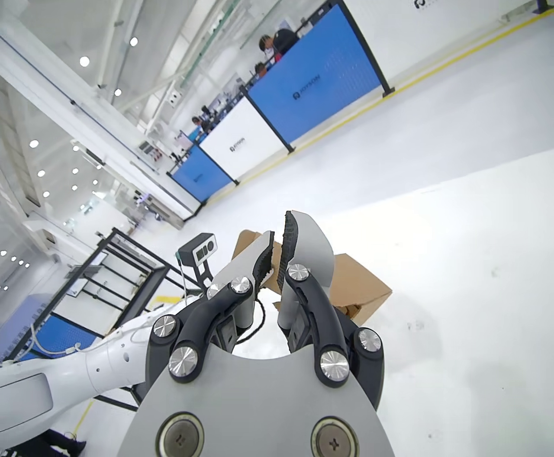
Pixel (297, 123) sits 113.2 inches from the camera.
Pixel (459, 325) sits 10.6 inches from the camera.
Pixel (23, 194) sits 154.7 inches from the camera.
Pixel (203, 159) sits 149.7 inches from the camera.
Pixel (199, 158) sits 150.2 inches from the camera.
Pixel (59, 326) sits 68.6 inches from the camera.
